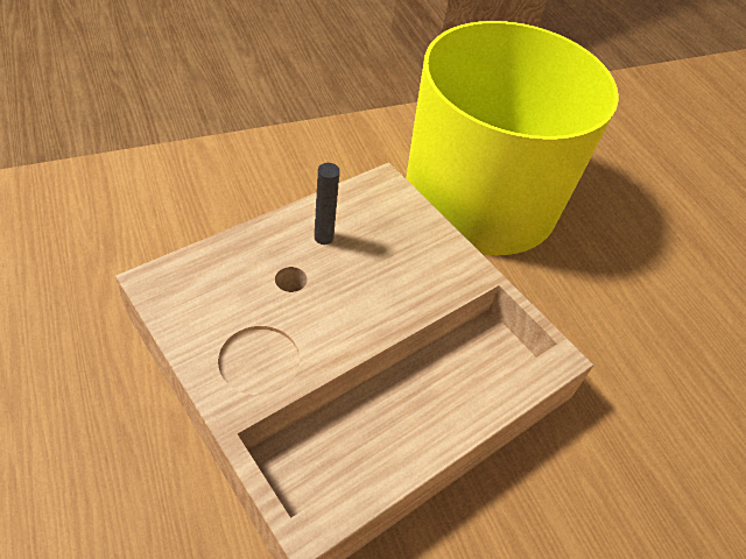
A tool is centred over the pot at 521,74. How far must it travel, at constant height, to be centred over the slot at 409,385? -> 19.9 centimetres
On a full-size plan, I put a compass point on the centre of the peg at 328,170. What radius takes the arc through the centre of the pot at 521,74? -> 14.6 centimetres
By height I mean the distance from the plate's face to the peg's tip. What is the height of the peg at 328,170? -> 5.5 centimetres
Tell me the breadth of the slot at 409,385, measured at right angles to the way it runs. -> 4.9 centimetres
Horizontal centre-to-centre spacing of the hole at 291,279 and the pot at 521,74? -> 18.1 centimetres
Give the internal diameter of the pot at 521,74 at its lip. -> 11.9 centimetres
